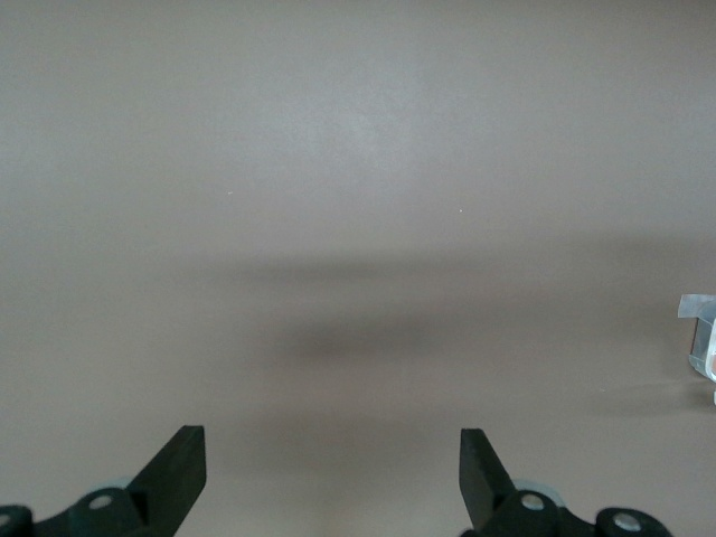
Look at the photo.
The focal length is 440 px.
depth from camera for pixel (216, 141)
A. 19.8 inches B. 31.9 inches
A

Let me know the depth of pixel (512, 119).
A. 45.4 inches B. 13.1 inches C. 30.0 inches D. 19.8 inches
D

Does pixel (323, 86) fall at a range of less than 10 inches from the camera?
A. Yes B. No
B

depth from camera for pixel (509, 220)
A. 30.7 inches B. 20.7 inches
B

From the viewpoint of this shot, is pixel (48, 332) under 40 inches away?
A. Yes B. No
A

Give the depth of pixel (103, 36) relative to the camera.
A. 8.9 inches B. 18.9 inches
B

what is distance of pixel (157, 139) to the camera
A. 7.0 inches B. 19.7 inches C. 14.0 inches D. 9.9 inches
B

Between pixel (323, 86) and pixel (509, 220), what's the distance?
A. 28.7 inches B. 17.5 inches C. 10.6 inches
C

